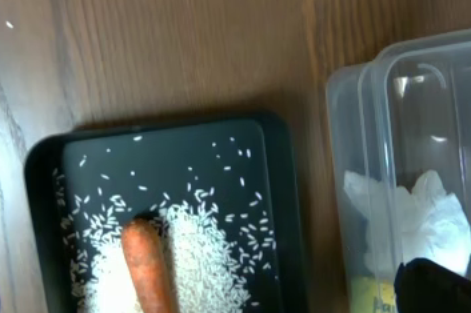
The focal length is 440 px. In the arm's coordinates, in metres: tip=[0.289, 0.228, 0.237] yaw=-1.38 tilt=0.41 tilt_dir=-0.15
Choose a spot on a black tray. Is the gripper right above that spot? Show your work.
Black tray: at (168, 149)
Where the gripper would land: (147, 150)
Gap right in the picture: about 0.016 m
Gap up in the picture: about 0.001 m
Picture right, in the arm's axes = (cos(yaw), sin(yaw)) = (cos(-1.38), sin(-1.38)) = (0.190, -0.982)
Picture up, in the arm's axes = (-sin(yaw), cos(yaw)) = (0.982, 0.190)
Move = gap right * picture right + gap up * picture up = 0.016 * (0.190, -0.982) + 0.001 * (0.982, 0.190) = (0.004, -0.016) m
Target = tip + move = (0.289, 0.228) + (0.004, -0.016) = (0.293, 0.212) m
Distance to move = sqrt(0.004^2 + (-0.016)^2) = 0.016 m
Lined up (within 0.02 m)? 0.016 < 0.02, so yes
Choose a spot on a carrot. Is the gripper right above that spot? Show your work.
Carrot: at (142, 245)
Where the gripper would land: (147, 150)
Gap right in the picture: about -0.005 m
Gap up in the picture: about -0.067 m
Picture right, in the arm's axes = (cos(yaw), sin(yaw)) = (cos(-1.38), sin(-1.38)) = (0.190, -0.982)
Picture up, in the arm's axes = (-sin(yaw), cos(yaw)) = (0.982, 0.190)
Move = gap right * picture right + gap up * picture up = -0.005 * (0.190, -0.982) + (-0.067) * (0.982, 0.190) = (-0.067, -0.008) m
Target = tip + move = (0.289, 0.228) + (-0.067, -0.008) = (0.222, 0.220) m
Distance to move = sqrt((-0.067)^2 + (-0.008)^2) = 0.067 m
Lined up (within 0.02 m)? 0.067 >= 0.02, so no
